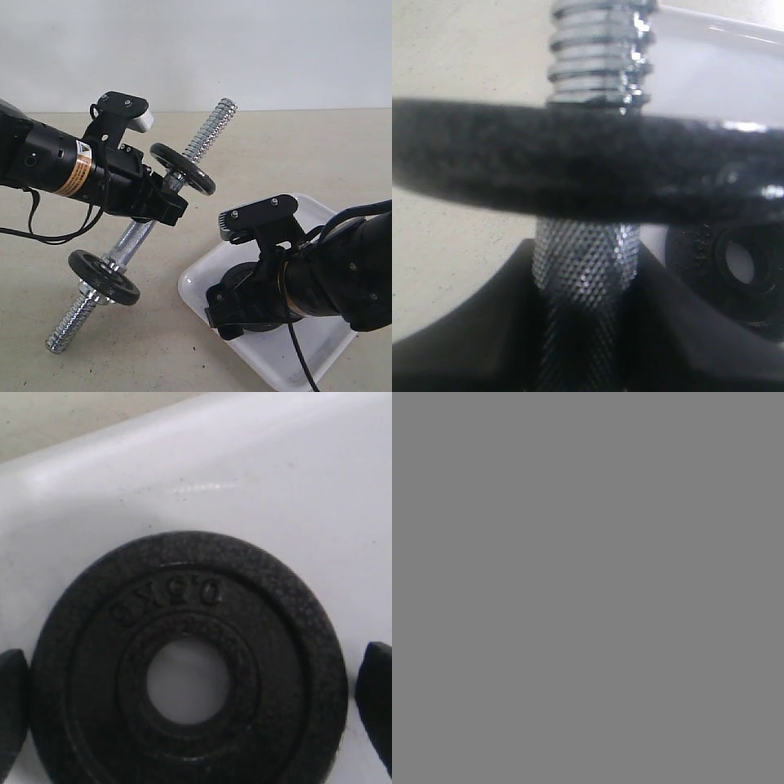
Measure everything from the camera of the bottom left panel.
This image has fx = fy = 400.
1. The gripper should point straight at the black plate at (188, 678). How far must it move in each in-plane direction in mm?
left: 3, up: 2
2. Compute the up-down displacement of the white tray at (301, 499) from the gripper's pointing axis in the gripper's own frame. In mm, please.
up: 49
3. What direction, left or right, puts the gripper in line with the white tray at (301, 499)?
right
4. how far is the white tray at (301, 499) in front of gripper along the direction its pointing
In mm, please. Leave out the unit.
30
